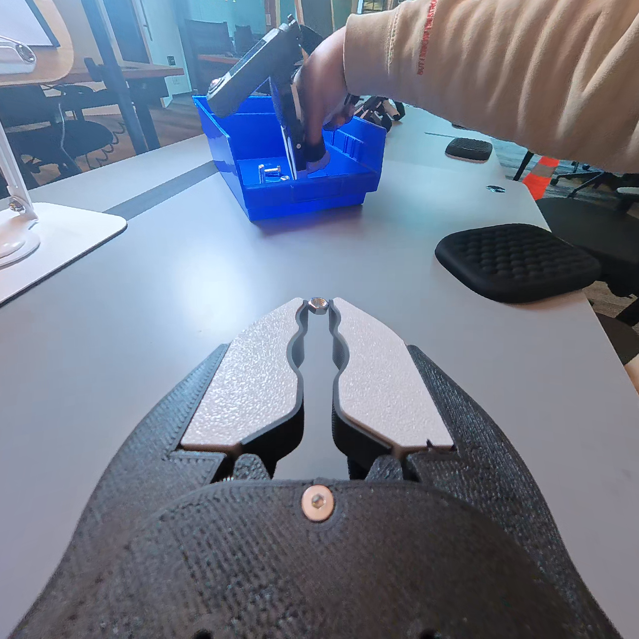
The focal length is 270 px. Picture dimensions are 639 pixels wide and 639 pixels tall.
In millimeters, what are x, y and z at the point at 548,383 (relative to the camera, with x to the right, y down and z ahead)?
(186, 52, 217)

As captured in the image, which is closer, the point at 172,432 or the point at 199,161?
the point at 172,432

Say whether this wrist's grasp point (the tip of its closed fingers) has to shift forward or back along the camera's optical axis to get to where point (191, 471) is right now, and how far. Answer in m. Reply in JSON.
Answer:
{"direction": "back", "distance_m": 0.086}

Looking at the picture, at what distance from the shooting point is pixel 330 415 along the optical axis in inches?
7.40

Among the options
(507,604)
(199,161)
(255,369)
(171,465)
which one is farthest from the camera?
(199,161)

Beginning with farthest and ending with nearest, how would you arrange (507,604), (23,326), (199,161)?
(199,161)
(23,326)
(507,604)

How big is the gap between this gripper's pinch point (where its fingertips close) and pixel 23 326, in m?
0.26

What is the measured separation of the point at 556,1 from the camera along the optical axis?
9.43 inches

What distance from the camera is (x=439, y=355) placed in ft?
0.76

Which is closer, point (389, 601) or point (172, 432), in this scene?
point (389, 601)

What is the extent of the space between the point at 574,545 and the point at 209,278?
0.34 metres

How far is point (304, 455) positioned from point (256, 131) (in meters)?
0.59

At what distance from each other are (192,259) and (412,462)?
1.027 feet

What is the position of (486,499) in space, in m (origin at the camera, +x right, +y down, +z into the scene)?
(0.034, 0.036, 0.054)

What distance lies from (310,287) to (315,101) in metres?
0.24

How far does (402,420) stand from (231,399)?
0.05 m

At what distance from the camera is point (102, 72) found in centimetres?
50.0

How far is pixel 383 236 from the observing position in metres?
0.37

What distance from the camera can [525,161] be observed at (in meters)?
1.46

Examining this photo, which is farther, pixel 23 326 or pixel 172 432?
pixel 23 326

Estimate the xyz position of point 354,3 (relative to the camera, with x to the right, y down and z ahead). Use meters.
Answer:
(0.643, -5.835, 4.956)

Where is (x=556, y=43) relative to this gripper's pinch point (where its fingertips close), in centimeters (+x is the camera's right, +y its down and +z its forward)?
(21.8, -24.4, 10.1)

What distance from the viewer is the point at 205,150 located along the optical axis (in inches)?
23.05

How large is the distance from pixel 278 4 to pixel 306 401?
18.770ft

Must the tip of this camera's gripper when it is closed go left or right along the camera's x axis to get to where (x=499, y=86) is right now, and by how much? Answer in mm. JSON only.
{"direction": "right", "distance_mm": 188}

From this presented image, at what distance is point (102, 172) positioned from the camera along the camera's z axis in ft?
1.54

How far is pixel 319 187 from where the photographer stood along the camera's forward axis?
36.8 cm
